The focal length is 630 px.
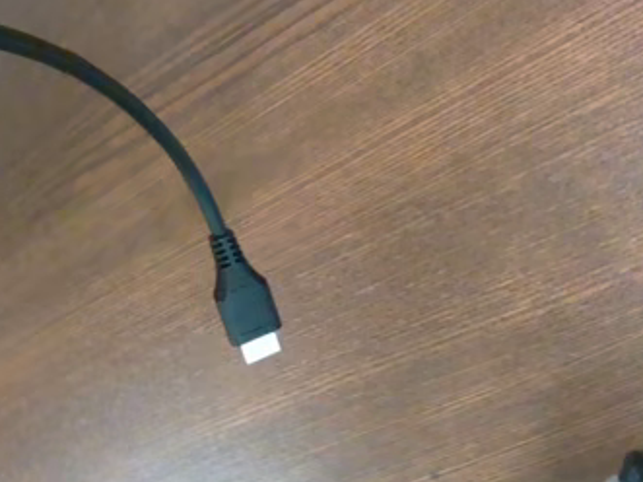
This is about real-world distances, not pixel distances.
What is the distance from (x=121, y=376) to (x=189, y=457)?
0.216 feet

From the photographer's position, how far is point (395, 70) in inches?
12.35

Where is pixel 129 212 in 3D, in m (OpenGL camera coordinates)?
(-0.116, 0.017, -0.378)

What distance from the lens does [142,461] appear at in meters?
0.387

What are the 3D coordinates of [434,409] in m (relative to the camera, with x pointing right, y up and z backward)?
(0.057, -0.085, -0.319)

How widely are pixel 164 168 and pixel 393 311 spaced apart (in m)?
0.157

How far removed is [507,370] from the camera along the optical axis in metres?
0.304

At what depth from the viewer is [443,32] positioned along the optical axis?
304 mm

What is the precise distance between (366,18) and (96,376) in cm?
26.9

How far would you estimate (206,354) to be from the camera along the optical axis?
14.38 inches

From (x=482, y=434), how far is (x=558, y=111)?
0.158m

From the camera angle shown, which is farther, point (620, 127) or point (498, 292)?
point (498, 292)

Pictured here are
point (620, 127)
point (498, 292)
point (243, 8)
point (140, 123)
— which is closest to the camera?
point (620, 127)

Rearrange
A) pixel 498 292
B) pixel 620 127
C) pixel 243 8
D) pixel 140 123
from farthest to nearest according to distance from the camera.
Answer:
pixel 140 123 → pixel 243 8 → pixel 498 292 → pixel 620 127

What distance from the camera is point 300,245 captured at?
339 mm

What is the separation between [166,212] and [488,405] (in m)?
0.207

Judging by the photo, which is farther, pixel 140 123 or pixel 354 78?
pixel 140 123

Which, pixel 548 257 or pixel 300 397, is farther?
pixel 300 397

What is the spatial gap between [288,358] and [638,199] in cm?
19.0

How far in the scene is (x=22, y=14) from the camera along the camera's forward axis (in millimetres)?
397

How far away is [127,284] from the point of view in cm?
38.2

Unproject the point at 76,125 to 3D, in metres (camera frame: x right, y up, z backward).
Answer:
(-0.152, 0.072, -0.388)

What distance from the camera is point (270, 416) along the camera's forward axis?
352mm
